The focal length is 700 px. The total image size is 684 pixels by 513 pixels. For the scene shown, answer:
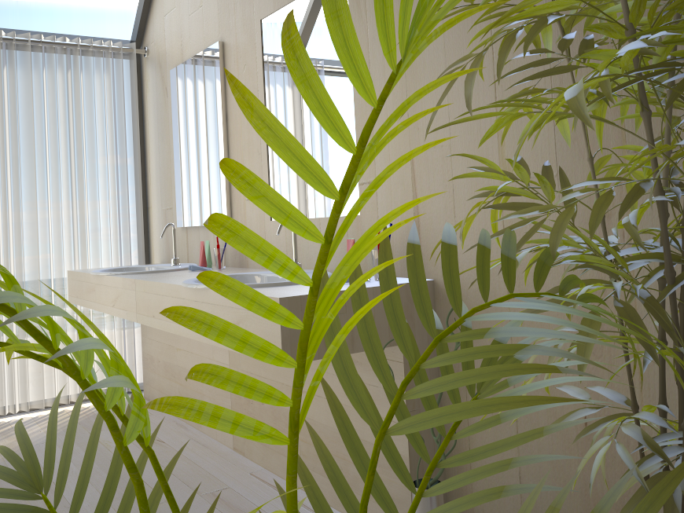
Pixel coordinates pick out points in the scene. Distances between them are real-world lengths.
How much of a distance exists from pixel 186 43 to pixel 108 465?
2.10m

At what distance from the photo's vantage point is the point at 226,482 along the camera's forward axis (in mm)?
2702

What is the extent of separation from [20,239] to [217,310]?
211cm

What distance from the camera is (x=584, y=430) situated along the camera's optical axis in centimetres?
100

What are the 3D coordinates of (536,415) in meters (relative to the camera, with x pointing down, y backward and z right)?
(0.40, -1.83, 0.49)

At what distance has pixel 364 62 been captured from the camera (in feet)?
1.20

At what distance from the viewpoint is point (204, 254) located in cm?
320

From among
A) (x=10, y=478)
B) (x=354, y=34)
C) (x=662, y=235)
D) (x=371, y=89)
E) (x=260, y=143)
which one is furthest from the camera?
(x=260, y=143)

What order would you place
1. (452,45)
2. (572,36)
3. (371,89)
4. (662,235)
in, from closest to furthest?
(371,89) → (662,235) → (572,36) → (452,45)

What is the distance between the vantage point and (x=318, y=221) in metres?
2.63

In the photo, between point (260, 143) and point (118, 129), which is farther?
point (118, 129)

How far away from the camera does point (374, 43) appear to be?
2.26 meters

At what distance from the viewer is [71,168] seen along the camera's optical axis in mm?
3876

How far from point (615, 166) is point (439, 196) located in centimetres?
94

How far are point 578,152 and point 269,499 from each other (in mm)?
1626

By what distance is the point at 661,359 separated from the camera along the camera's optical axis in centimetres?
98

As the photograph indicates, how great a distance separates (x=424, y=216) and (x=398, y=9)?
2.17 ft

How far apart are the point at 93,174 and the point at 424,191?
2.51 metres

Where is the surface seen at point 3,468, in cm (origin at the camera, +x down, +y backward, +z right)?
(22, -72, -34)

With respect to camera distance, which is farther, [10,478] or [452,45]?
[452,45]

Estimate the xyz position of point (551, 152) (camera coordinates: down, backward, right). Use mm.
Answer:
(-256, -1717, 516)

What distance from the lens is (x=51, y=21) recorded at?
13043 millimetres

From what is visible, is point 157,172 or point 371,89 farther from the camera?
point 157,172
